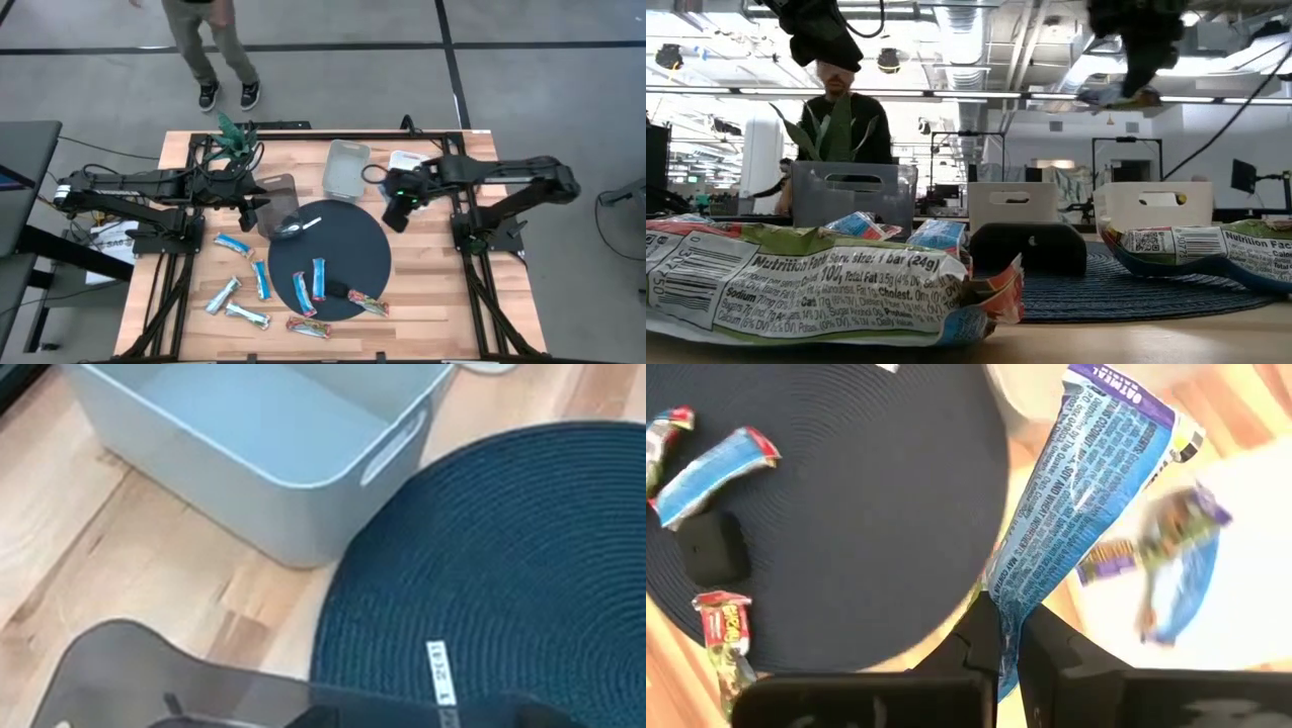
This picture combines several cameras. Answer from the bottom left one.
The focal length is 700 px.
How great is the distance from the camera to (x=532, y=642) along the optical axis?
0.363m

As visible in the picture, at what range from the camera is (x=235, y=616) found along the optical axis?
374mm

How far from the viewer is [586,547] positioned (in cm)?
39.9

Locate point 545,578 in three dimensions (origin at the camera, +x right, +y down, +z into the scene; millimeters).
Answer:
(126, 18, 387)

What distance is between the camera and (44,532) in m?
0.405

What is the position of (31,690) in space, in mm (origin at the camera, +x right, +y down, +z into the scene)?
(-144, 72, 350)

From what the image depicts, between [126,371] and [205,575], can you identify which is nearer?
[205,575]

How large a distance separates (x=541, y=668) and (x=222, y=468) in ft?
0.628

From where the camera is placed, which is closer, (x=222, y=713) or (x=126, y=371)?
(x=222, y=713)

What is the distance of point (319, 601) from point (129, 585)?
103 mm

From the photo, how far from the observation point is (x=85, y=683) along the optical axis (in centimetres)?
35.1

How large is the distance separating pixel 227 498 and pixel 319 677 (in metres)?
0.105

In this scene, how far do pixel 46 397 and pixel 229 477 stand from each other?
184 millimetres

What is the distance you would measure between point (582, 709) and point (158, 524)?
25.4 cm

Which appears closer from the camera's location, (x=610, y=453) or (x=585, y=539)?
(x=585, y=539)

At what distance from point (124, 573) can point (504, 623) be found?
20.9cm

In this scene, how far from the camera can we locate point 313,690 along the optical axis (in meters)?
0.348

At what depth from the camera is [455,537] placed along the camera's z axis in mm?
403

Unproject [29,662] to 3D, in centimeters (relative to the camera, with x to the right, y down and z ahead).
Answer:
(-14.8, 6.0, 35.8)

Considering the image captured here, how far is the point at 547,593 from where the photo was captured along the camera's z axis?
38.1cm

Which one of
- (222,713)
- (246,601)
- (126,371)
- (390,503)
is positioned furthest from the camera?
(126,371)

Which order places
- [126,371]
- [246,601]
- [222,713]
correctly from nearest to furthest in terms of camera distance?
[222,713]
[246,601]
[126,371]

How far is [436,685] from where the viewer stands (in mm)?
349
